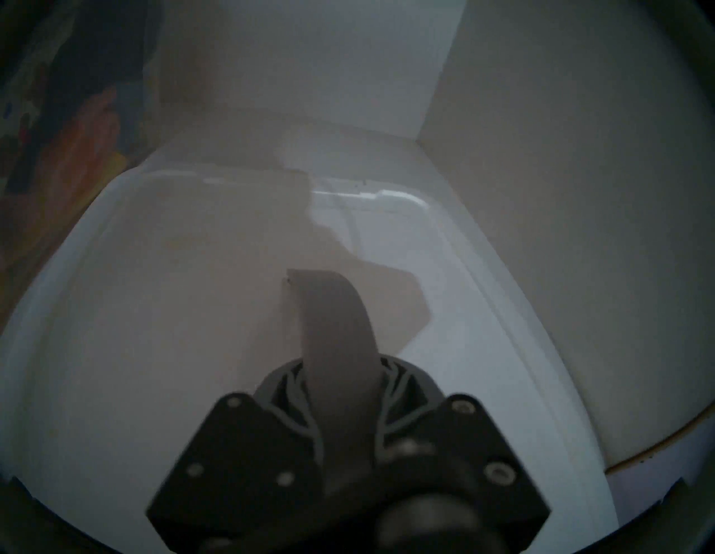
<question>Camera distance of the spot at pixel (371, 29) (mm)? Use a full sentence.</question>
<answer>The camera is separated from the spot at pixel (371, 29) by 352 millimeters.</answer>
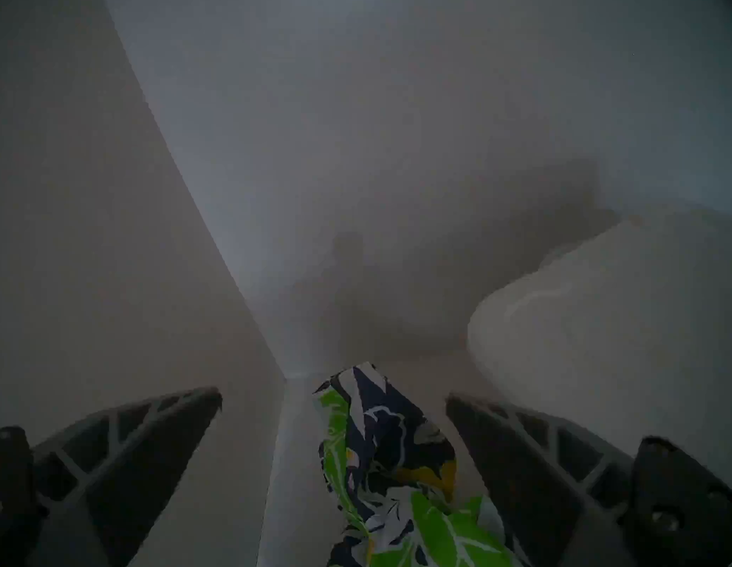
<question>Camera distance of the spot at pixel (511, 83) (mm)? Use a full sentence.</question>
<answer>The camera is separated from the spot at pixel (511, 83) by 347 millimeters.</answer>
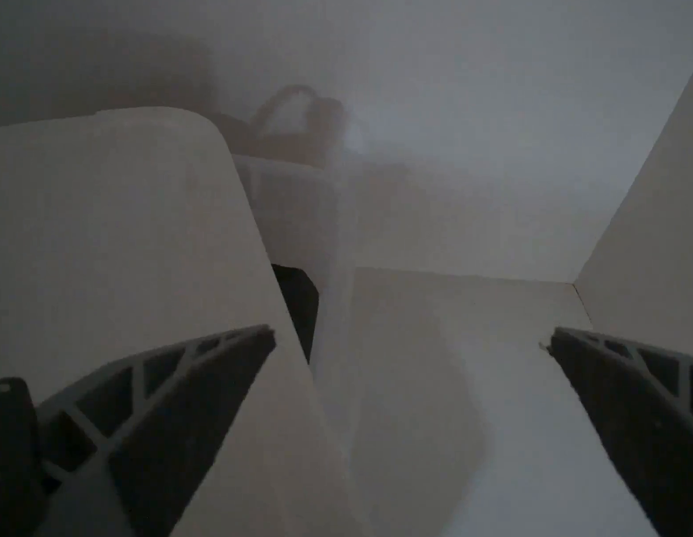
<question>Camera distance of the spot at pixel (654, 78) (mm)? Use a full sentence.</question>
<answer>The camera is separated from the spot at pixel (654, 78) by 362 millimeters.</answer>
